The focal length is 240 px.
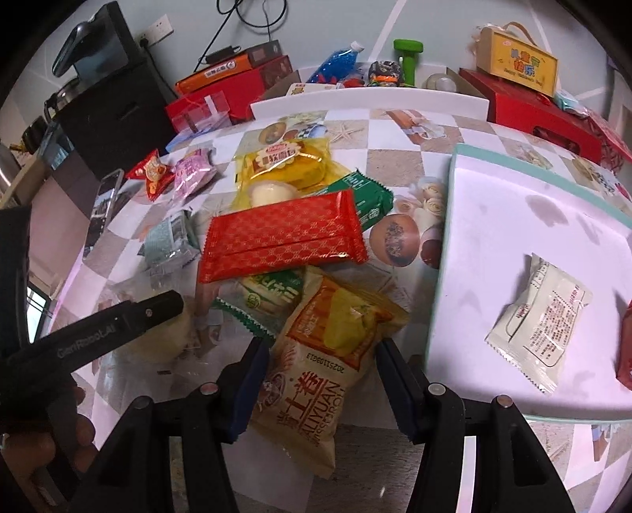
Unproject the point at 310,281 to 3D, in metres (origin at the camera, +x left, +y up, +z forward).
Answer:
(0.006, -0.002, 0.141)

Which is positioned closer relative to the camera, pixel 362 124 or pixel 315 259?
pixel 315 259

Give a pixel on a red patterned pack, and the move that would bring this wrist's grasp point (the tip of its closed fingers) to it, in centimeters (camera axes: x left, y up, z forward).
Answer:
(281,241), offset (2.6, 6.1, 2.6)

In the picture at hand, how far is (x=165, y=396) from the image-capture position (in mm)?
146

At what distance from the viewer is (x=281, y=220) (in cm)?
16.2

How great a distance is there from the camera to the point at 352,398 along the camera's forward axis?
128 mm

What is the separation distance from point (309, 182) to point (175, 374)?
0.202 m

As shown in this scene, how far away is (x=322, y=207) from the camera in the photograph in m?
0.157

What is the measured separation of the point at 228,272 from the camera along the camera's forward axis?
0.158 meters

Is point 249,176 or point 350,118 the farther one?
point 350,118

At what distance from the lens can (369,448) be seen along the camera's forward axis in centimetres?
11.1

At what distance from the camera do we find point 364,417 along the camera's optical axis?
121 millimetres

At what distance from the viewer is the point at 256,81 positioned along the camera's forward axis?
1.247 feet

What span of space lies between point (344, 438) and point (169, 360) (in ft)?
0.434

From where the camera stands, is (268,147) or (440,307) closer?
(440,307)

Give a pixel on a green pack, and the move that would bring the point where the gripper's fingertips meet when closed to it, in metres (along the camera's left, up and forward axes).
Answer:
(367, 197), offset (-0.034, 0.097, 0.044)

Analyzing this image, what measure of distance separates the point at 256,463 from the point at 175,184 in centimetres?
30.0

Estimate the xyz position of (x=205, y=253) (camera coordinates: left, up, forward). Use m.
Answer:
(0.088, 0.019, 0.171)

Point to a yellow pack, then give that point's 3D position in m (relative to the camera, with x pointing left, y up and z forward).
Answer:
(284, 170), at (0.031, 0.096, 0.199)

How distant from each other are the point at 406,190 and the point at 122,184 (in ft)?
1.857
